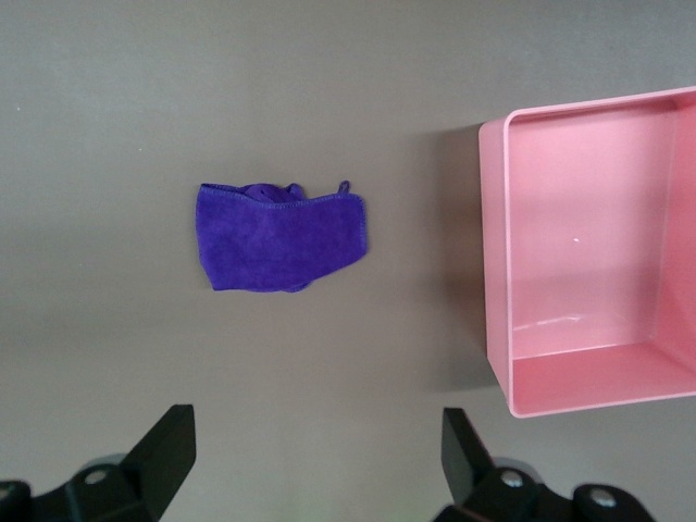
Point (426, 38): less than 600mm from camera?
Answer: yes
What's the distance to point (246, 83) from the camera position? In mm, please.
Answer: ~439mm
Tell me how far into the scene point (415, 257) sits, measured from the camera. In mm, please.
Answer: ~502mm
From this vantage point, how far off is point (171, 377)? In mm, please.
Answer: ~539mm
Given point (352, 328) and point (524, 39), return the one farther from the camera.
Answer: point (352, 328)
